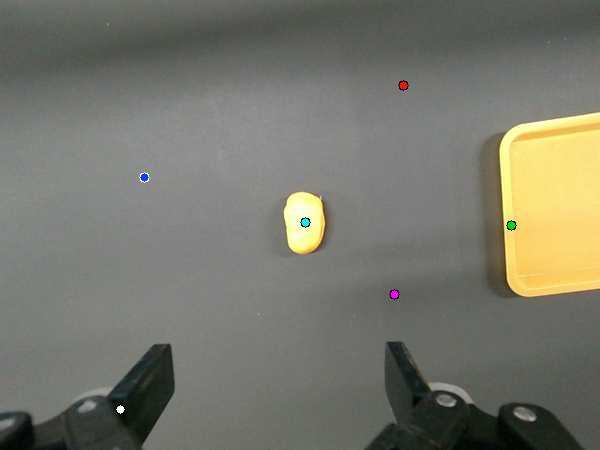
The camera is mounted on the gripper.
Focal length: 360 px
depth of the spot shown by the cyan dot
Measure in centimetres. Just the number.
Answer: 53.5
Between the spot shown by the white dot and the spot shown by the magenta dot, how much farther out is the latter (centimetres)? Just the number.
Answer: 48.6
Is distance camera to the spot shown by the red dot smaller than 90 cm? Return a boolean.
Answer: True
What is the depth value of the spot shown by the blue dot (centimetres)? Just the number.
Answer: 58.5
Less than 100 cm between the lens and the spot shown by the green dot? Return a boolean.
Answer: True
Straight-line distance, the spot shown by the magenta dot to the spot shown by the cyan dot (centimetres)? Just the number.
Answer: 19.9
